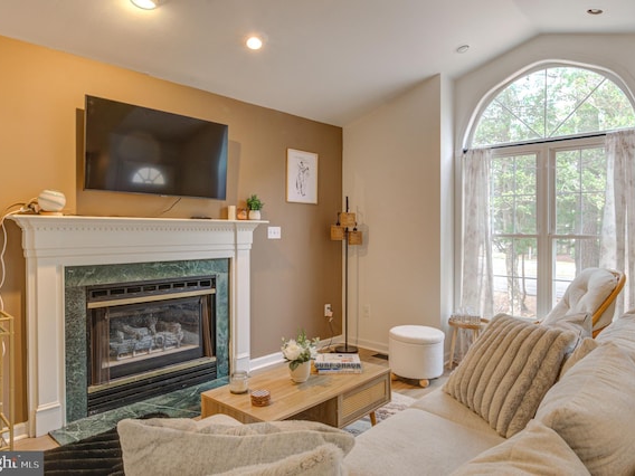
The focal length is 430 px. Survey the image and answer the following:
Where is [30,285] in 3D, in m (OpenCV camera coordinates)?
(-1.74, 0.29, 2.66)

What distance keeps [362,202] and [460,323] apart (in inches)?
63.7

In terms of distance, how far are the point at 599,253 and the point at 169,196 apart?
11.2 ft

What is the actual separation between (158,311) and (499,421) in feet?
8.44

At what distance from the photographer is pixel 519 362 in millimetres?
1790

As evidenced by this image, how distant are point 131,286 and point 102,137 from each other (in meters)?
1.05

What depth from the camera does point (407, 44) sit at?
134 inches

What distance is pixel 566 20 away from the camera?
10.9 ft

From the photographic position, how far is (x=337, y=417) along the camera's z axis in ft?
7.70

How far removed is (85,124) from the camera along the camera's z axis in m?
2.80

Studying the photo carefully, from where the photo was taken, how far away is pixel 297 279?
4.36 meters

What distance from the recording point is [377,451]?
5.33ft

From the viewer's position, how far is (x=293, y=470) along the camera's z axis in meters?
0.75

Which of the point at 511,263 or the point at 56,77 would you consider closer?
the point at 56,77

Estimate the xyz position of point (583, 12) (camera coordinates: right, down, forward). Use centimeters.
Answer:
(193, -163, 311)

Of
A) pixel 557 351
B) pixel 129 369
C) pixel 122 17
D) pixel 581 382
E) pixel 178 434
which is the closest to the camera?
pixel 178 434

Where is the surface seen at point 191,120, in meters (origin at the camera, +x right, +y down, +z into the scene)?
(-0.97, -0.91, 3.35)

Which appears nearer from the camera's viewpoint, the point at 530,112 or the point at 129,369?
the point at 129,369

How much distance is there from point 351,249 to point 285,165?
123cm

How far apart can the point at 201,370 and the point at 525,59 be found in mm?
3867

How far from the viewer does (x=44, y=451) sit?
8.14 feet

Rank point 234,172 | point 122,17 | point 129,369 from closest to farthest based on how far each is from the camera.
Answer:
point 122,17 < point 129,369 < point 234,172

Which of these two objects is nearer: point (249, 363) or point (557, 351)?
point (557, 351)
